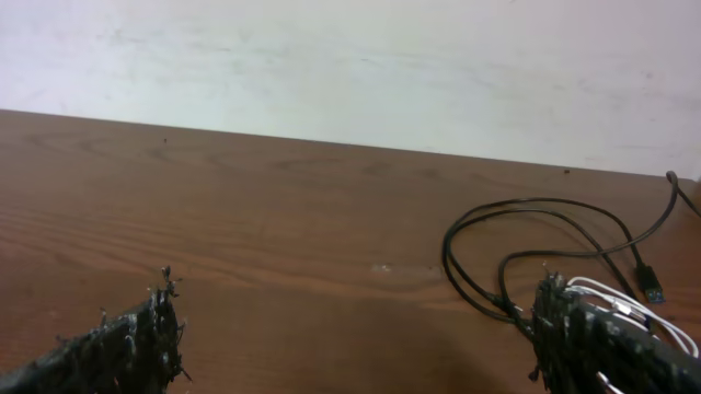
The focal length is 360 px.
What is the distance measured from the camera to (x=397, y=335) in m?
0.287

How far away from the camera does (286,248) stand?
14.50 inches

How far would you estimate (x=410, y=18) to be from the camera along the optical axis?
0.504 m

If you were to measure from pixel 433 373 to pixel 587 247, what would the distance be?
0.874 feet

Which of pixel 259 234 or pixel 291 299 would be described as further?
pixel 259 234

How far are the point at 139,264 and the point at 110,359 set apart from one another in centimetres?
30.9

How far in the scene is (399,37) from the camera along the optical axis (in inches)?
20.43

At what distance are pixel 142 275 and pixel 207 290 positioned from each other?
0.065 meters

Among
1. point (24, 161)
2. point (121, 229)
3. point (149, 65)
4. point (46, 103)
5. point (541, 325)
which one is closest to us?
point (541, 325)

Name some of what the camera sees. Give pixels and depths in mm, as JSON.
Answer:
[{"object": "white coil", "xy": [628, 301], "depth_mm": 334}]

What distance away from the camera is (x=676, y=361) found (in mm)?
57

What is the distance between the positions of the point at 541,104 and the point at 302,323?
49.1cm

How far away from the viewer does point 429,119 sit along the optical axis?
0.578 meters

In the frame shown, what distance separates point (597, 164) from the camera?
1.935 ft

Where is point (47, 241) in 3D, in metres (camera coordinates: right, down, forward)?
(-0.302, 0.046, 0.354)

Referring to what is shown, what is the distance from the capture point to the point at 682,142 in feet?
1.833

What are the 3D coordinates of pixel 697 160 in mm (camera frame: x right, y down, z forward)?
(566, -57, 571)

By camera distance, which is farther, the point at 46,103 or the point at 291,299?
the point at 46,103
